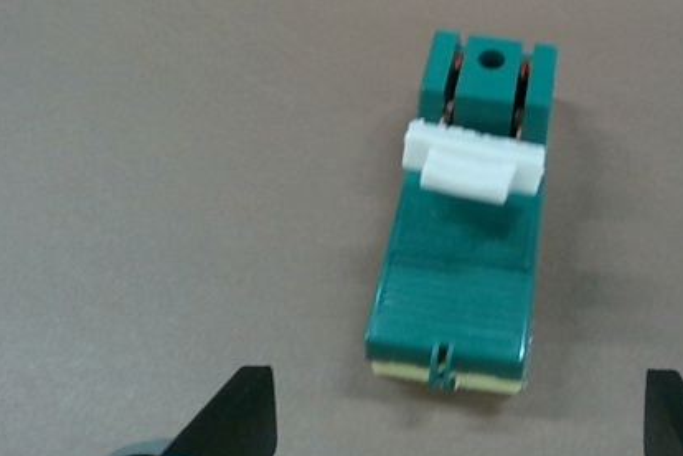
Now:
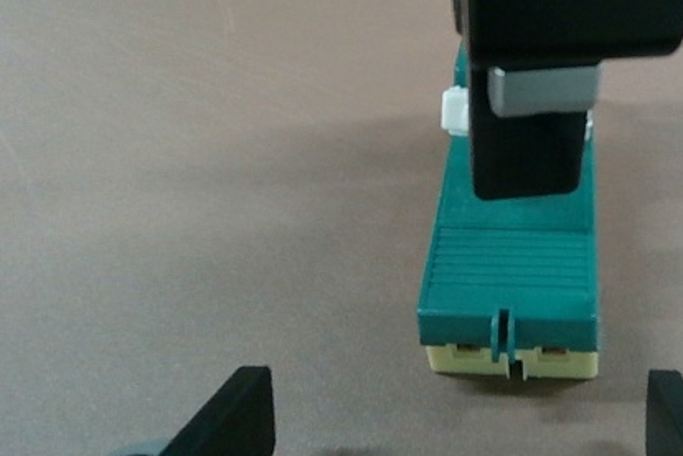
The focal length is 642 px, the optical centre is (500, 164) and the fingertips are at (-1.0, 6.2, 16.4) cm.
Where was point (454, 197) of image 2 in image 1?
[408, 220]
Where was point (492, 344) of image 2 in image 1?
[430, 372]
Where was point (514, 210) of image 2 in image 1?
[462, 241]
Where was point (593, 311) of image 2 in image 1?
[522, 351]
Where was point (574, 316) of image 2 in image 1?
[505, 355]
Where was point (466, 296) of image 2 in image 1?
[411, 325]
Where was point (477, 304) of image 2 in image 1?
[420, 334]
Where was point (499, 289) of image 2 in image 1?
[441, 321]
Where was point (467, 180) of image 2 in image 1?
[421, 206]
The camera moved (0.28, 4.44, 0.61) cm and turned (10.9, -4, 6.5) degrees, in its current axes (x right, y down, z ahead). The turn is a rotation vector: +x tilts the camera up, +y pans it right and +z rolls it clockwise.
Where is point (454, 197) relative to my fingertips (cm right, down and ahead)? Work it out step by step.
Match in image 1: (408, 220)
Lens distortion: small
With the camera's turn undone = (408, 220) rotated by (-10.9, 4, -6.5) degrees = (465, 354)
Parallax in y = 354 - 197 = 157 px
Pixels from centre = 354 - 164 = 190 px
Depth = (focal length · move down - pixels from centre · move ahead) / parallax = (642 · 4.44 - 190 · 0.61) / 157 = (2850.48 - 115.9) / 157 = 2734.58 / 157 = 17.4 cm
Right of the camera = (x - centre x) · depth / focal length = (454 - 500) · 17.4 / 642 = -1.2 cm
Down from the camera = (y - centre y) · depth / focal length = (197 - 164) · 17.4 / 642 = 0.9 cm
From the fingertips = (right, down, depth) - fingertips = (-1.2, 0.9, 17.4) - (-1.0, 6.2, 16.4) = (-0.2, -5.3, 1.0) cm
Between the fingers? no
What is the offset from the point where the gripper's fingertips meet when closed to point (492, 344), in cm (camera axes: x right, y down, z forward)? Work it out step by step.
Match in image 1: (430, 372)
Lens distortion: small
With the camera's turn undone = (430, 372) rotated by (-10.9, 4, -6.5) degrees = (504, 521)
Parallax in y = 521 - 344 = 177 px
Pixels from centre = 521 - 164 = 357 px
Depth = (focal length · move down - pixels from centre · move ahead) / parallax = (642 · 4.44 - 357 · 0.61) / 177 = (2850.48 - 217.77) / 177 = 2632.71 / 177 = 14.9 cm
Right of the camera = (x - centre x) · depth / focal length = (492 - 500) · 14.9 / 642 = -0.2 cm
Down from the camera = (y - centre y) · depth / focal length = (344 - 164) · 14.9 / 642 = 4.2 cm
From the fingertips = (right, down, depth) - fingertips = (-0.2, 4.2, 14.9) - (-1.0, 6.2, 16.4) = (0.8, -2.0, -1.5) cm
Between the fingers? no
